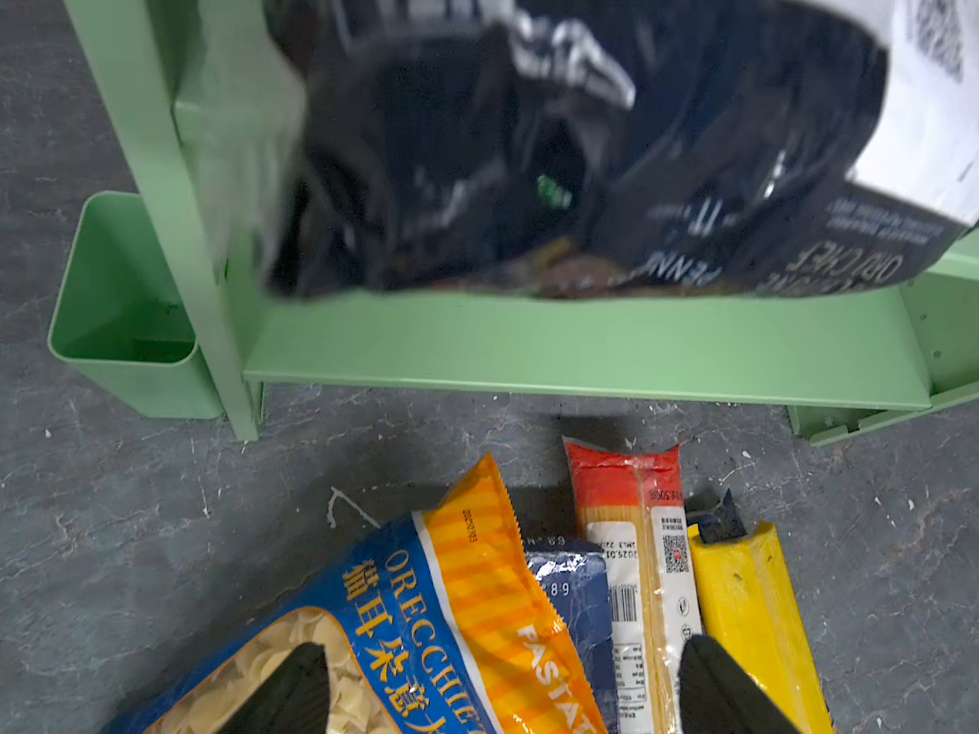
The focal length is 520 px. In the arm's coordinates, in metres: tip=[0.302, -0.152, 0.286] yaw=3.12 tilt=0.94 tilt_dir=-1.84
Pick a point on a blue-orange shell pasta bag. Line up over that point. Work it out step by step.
Blue-orange shell pasta bag: pixel (408, 701)
Spot straight below the gripper: (388, 654)
Offset right in the image ≈ 0.010 m
Offset up in the image ≈ -0.018 m
Image right, in the arm's axes = (cos(yaw), sin(yaw)) = (cos(3.12), sin(3.12)) = (-1.000, 0.022)
Image up, in the arm's axes = (-sin(yaw), cos(yaw)) = (-0.022, -1.000)
Move = offset right · image right + offset up · image up = 0.010 · (-1.000, 0.022) + (-0.018) · (-0.022, -1.000) = (-0.010, 0.018) m
Goal = tip + move = (0.302, -0.152) + (-0.010, 0.018) = (0.292, -0.134) m
Length of the move = √((-0.010)² + 0.018²) = 0.021 m
Lined up before moving (within 0.02 m)? 0.021 ≥ 0.02, so no
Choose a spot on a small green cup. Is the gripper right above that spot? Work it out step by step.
Small green cup: pixel (127, 314)
Spot straight below the gripper: (388, 654)
Offset right in the image ≈ -0.161 m
Offset up in the image ≈ 0.172 m
Image right, in the arm's axes = (cos(yaw), sin(yaw)) = (cos(3.12), sin(3.12)) = (-1.000, 0.022)
Image up, in the arm's axes = (-sin(yaw), cos(yaw)) = (-0.022, -1.000)
Move = offset right · image right + offset up · image up = -0.161 · (-1.000, 0.022) + 0.172 · (-0.022, -1.000) = (0.157, -0.176) m
Goal = tip + move = (0.302, -0.152) + (0.157, -0.176) = (0.459, -0.328) m
Length of the move = √(0.157² + (-0.176)²) = 0.236 m
Lined up (within 0.02 m)? 0.236 ≥ 0.02, so no
